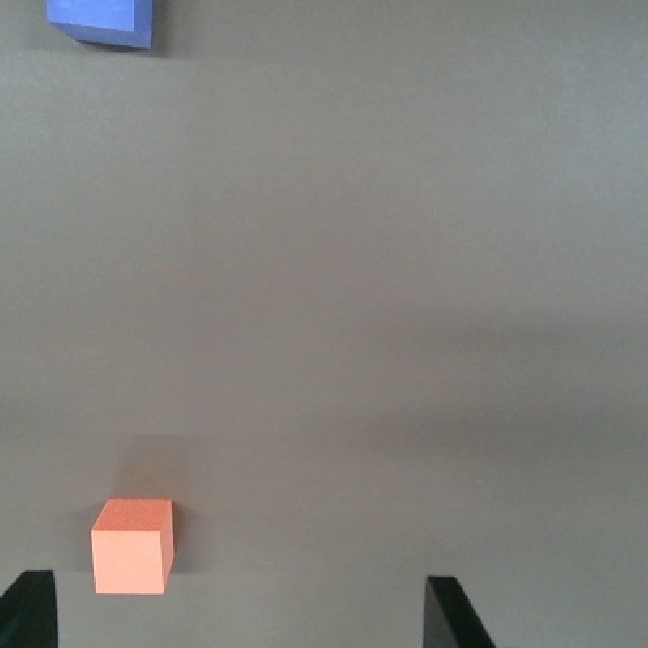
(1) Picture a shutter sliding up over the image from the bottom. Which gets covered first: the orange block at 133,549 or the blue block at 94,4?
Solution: The orange block
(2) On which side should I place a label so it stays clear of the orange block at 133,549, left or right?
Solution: Right
